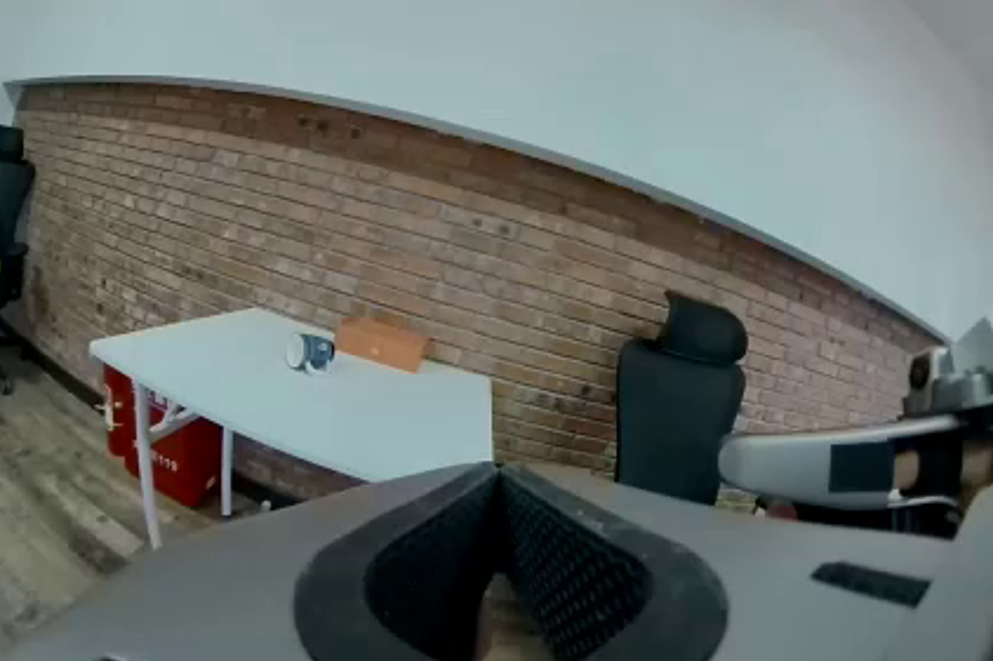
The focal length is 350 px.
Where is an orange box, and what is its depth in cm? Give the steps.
Pixel: (365, 337)
Edges: (337, 329), (421, 354)
Size in the image = sqrt((421 - 337)^2 + (354 - 329)^2) = 88 px
True size: about 23.5 cm
Distance = focal length * true size / size in the image = 350 * 23.5 / 88 = 93.5 cm
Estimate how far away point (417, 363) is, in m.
0.911
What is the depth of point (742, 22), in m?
0.829
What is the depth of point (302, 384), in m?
0.660
